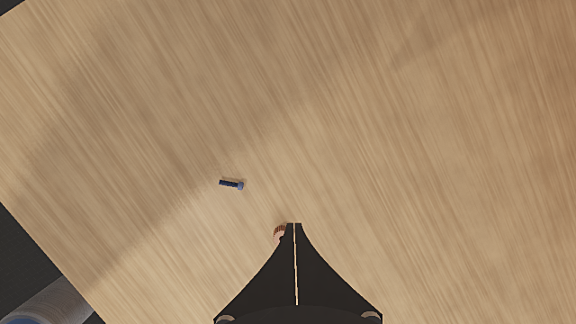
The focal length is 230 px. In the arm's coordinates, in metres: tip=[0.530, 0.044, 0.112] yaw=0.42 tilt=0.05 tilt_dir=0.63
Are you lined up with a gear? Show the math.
Gear: pixel (277, 234)
Going straight down, the gripper lands at: (285, 166)
Offset right in the image ≈ -0.016 m
Offset up in the image ≈ -0.097 m
Image right, in the arm's axes = (cos(yaw), sin(yaw)) = (cos(0.42), sin(0.42)) = (0.913, 0.408)
Image up, in the arm's axes = (-sin(yaw), cos(yaw)) = (-0.408, 0.913)
Move = offset right × image right + offset up × image up = -0.016 × (0.913, 0.408) + (-0.097) × (-0.408, 0.913) = (0.025, -0.095) m
New position = tip + move = (0.530, 0.044) + (0.025, -0.095) = (0.555, -0.051) m
Length of the move = √(0.025² + (-0.095)²) = 0.098 m
Lined up (within 0.02 m)? 0.098 ≥ 0.02, so no
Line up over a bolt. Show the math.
Bolt: pixel (231, 184)
Going straight down, the gripper lands at: (285, 166)
Offset right in the image ≈ -0.078 m
Offset up in the image ≈ -0.020 m
Image right, in the arm's axes = (cos(yaw), sin(yaw)) = (cos(0.42), sin(0.42)) = (0.913, 0.408)
Image up, in the arm's axes = (-sin(yaw), cos(yaw)) = (-0.408, 0.913)
Move = offset right × image right + offset up × image up = -0.078 × (0.913, 0.408) + (-0.020) × (-0.408, 0.913) = (-0.063, -0.050) m
New position = tip + move = (0.530, 0.044) + (-0.063, -0.050) = (0.467, -0.006) m
Length of the move = √((-0.063)² + (-0.050)²) = 0.080 m
Already lined up (within 0.02 m)? 0.080 ≥ 0.02, so no
